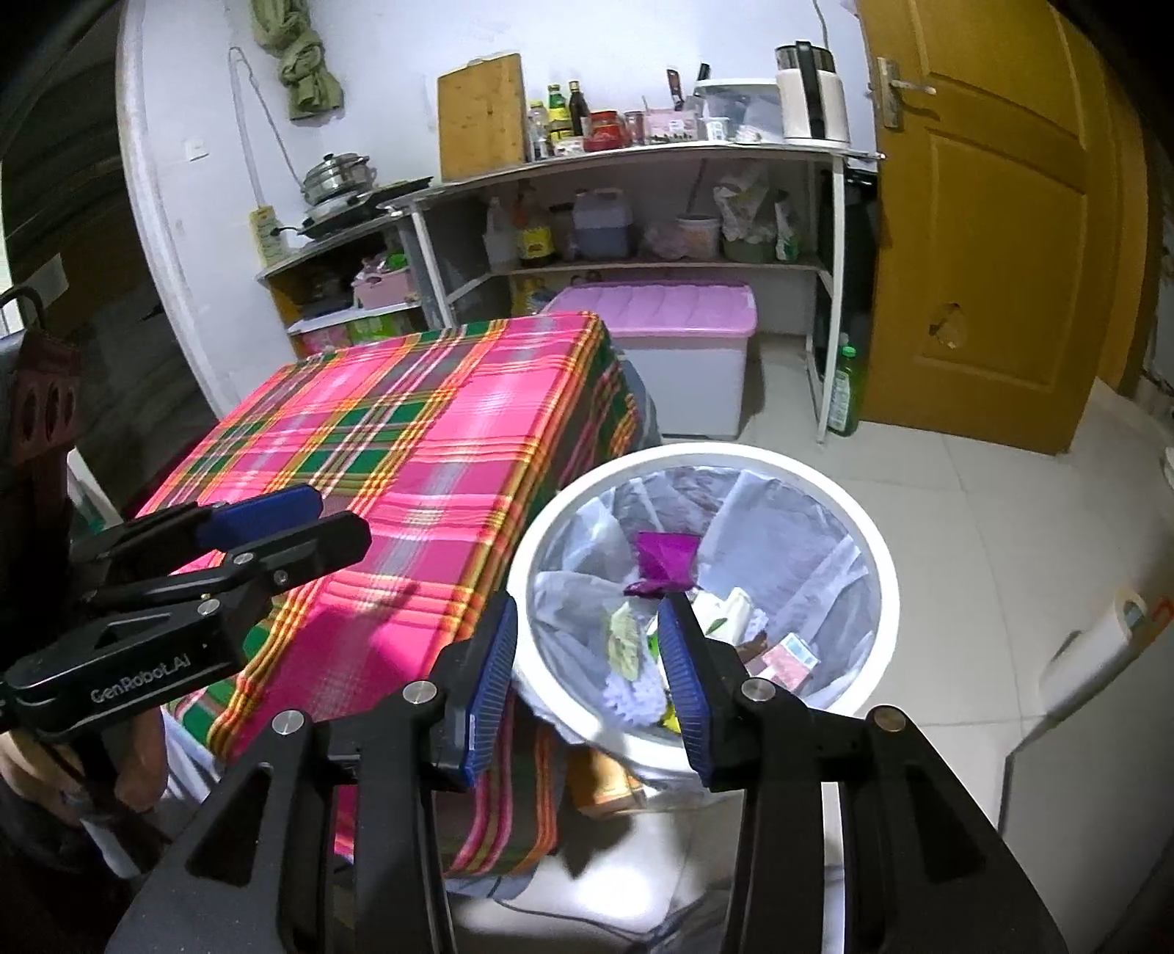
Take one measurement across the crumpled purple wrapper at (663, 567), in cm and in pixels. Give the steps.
True span ~ 5.0 cm
Endpoints: (660, 592), (668, 533)
Span in the image = sqrt((668 - 660)**2 + (592 - 533)**2) = 60 px
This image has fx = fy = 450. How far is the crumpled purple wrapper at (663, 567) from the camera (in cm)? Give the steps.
Depth = focal length * true span / span in the image = 450 * 5.0 / 60 = 37.5 cm
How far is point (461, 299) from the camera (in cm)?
122.2
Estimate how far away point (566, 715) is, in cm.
20.7
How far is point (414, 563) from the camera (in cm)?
26.5
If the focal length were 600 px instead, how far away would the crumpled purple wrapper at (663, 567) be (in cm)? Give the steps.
Depth = focal length * true span / span in the image = 600 * 5.0 / 60 = 50.0 cm
